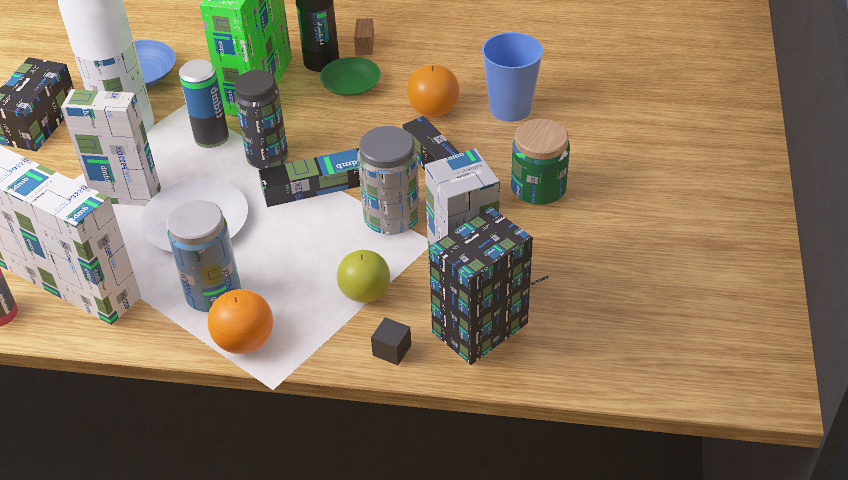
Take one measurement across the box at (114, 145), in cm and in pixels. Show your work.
Real span ≈ 10.1 cm
Edge pixels: (77, 155), (146, 137)
Apparent span = √((146 - 77)² + (155 - 137)²) = 71 px
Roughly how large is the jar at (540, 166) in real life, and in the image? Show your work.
Real span ≈ 11.9 cm
Edge pixels: (539, 204), (542, 119)
Apparent span = √((542 - 539)² + (204 - 119)²) = 85 px
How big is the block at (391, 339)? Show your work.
Real span ≈ 4.9 cm
Edge pixels: (384, 359), (398, 322)
Apparent span = √((398 - 384)² + (359 - 322)²) = 40 px
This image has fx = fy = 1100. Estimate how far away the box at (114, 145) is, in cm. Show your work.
Distance = focal length · real span / apparent span = 1100 · 10.1 / 71 = 156.5 cm
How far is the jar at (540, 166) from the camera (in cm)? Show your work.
Distance = focal length · real span / apparent span = 1100 · 11.9 / 85 = 154.0 cm
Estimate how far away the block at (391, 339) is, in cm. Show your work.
Distance = focal length · real span / apparent span = 1100 · 4.9 / 40 = 134.8 cm
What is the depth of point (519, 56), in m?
1.696
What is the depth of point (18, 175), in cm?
136.9
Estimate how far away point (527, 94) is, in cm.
166.6
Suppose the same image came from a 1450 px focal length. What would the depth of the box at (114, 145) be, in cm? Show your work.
Distance = focal length · real span / apparent span = 1450 · 10.1 / 71 = 206.3 cm
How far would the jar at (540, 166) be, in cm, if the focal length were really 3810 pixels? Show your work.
Distance = focal length · real span / apparent span = 3810 · 11.9 / 85 = 533.4 cm
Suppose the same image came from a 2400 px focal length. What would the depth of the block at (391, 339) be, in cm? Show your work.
Distance = focal length · real span / apparent span = 2400 · 4.9 / 40 = 294.0 cm
